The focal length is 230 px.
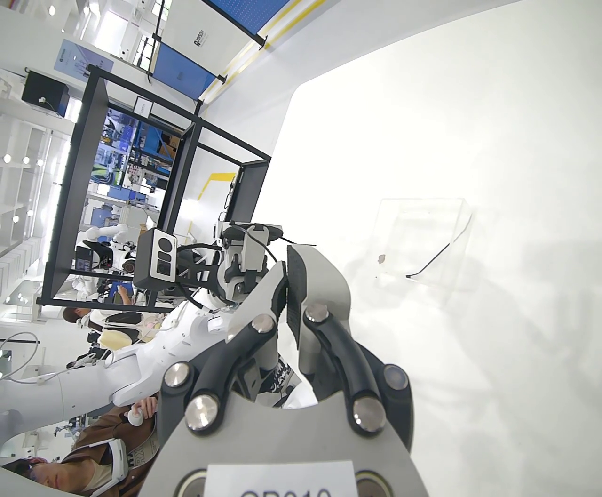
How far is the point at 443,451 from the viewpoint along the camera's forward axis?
0.215m

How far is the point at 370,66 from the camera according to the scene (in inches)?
16.80

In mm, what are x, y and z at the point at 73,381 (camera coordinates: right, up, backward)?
(-402, -238, -387)

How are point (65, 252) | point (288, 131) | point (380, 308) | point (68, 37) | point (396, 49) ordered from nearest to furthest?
point (380, 308) → point (396, 49) → point (288, 131) → point (65, 252) → point (68, 37)

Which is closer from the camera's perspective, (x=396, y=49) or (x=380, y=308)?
(x=380, y=308)

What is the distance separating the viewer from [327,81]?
1.740ft

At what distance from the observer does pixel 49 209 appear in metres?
3.976

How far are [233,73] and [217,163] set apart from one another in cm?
217.7

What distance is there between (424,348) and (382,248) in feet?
0.439

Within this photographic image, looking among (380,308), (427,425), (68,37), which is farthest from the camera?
(68,37)

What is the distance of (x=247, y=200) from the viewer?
1.304 meters

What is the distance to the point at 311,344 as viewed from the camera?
85 mm

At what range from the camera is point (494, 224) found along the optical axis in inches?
8.78

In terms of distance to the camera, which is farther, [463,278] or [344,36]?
[344,36]

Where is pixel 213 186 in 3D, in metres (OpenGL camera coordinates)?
(-1.198, 0.932, -3.335)

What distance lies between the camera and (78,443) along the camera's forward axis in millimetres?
742

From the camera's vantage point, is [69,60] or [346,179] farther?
[69,60]

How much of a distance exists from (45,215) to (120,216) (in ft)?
4.868

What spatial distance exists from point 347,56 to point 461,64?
1.988 metres

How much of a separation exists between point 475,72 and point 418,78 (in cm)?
8.8

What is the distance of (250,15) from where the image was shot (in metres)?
2.856

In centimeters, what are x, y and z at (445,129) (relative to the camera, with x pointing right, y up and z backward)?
(20.0, 15.9, -28.2)

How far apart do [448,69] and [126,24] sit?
6555 millimetres
